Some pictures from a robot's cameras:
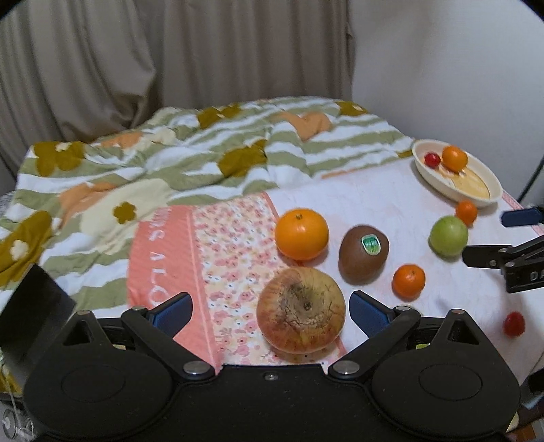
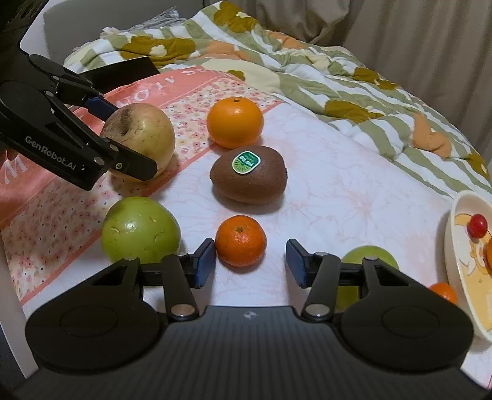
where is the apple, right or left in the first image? right
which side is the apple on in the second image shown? left
